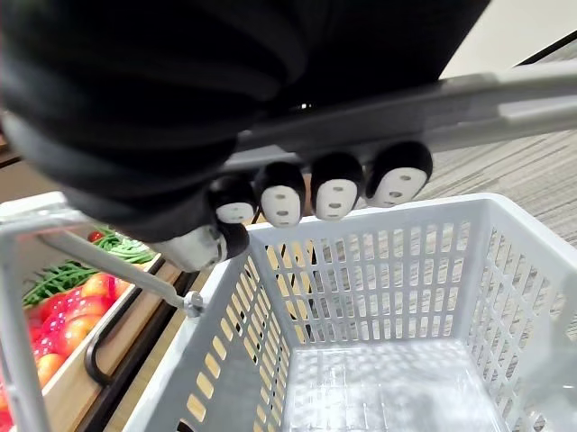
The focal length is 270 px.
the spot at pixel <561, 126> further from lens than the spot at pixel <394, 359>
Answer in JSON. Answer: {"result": false}
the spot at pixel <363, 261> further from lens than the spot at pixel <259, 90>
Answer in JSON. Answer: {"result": true}
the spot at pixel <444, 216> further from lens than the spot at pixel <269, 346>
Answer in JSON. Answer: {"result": false}
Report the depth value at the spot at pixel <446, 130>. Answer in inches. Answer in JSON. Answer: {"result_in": 3.0}
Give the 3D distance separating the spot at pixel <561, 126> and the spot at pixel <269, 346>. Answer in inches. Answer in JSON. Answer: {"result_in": 12.2}
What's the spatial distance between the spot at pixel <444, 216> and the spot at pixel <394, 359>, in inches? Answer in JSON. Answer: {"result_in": 7.8}
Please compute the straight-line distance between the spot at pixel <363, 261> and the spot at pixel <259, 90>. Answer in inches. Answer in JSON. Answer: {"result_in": 10.4}
